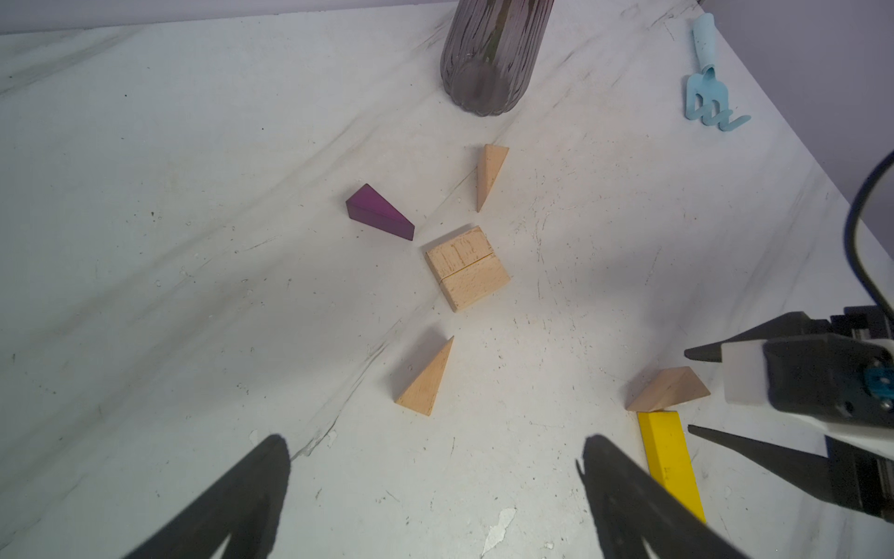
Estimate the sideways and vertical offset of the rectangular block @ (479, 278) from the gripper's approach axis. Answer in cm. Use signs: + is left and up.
(-3.5, -4.1)
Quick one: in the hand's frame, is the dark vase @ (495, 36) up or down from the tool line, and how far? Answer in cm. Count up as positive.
14.7
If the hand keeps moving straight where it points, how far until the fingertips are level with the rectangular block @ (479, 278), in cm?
18.8
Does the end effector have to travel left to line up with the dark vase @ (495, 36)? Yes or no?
No.
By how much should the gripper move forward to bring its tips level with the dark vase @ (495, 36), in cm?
32.3
